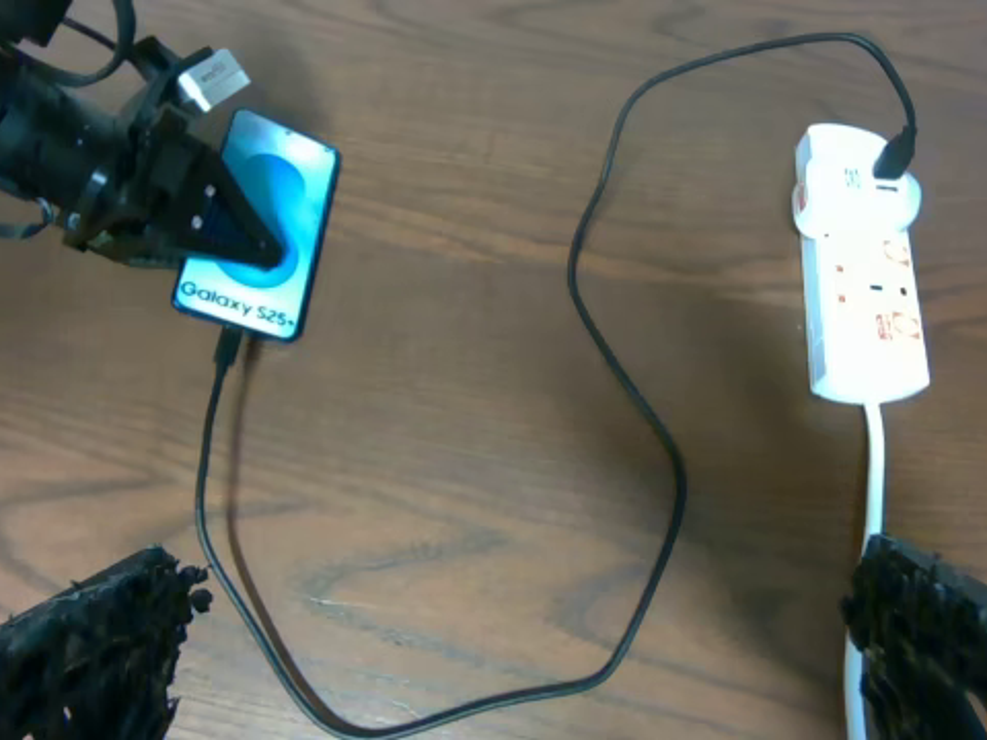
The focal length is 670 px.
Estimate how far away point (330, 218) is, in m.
0.47
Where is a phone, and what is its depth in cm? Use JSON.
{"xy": [282, 163], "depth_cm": 44.2}
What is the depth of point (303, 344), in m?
0.42
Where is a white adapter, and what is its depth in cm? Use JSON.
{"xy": [858, 208], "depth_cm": 40.2}
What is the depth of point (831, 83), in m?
0.52
